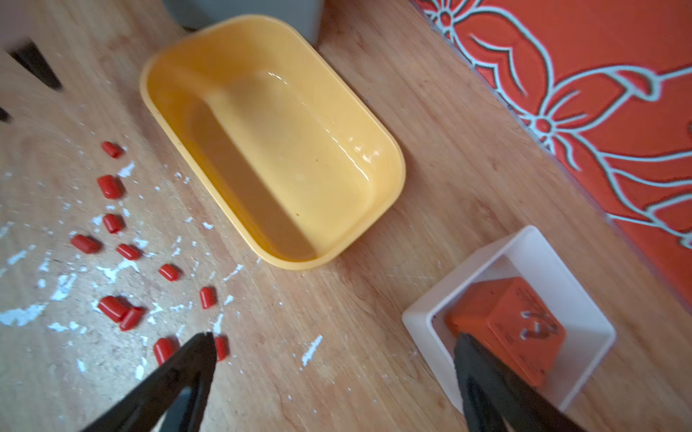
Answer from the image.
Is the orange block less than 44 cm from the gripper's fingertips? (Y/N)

Y

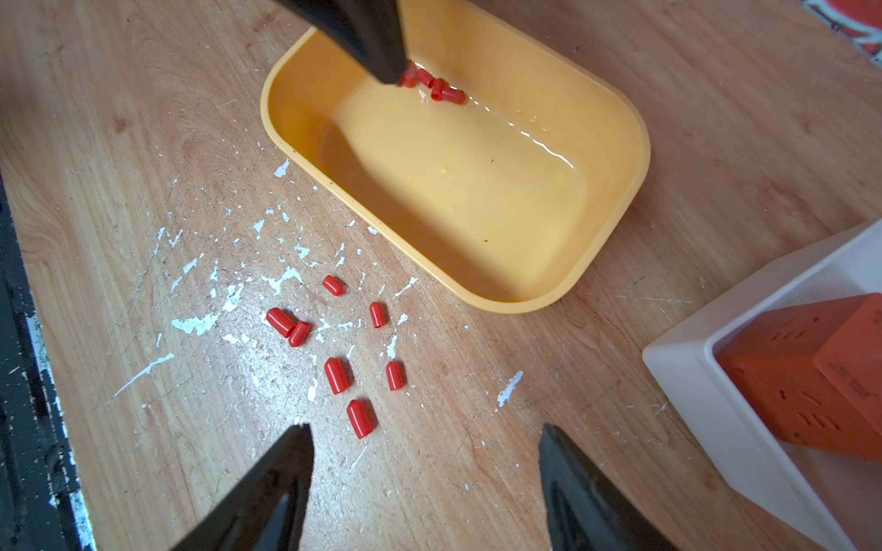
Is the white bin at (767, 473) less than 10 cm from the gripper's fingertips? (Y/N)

N

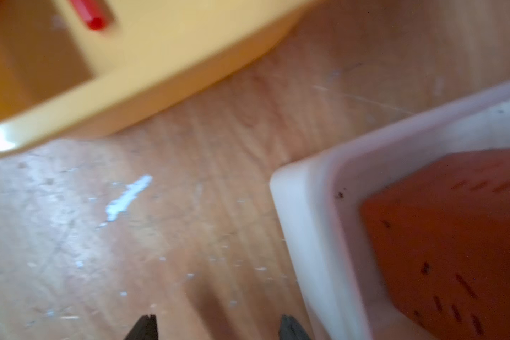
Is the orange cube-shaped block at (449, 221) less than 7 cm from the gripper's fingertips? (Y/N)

N

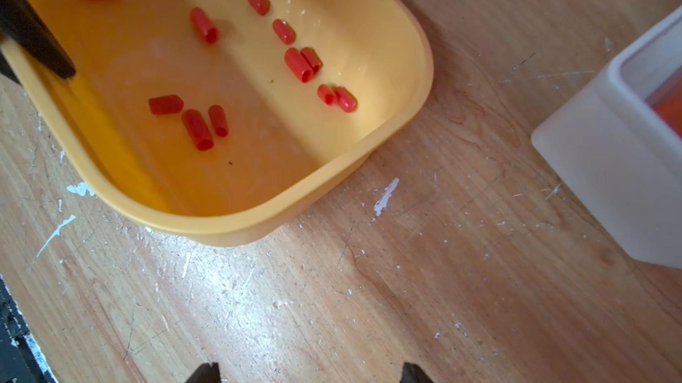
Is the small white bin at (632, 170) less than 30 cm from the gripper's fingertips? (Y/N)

Y

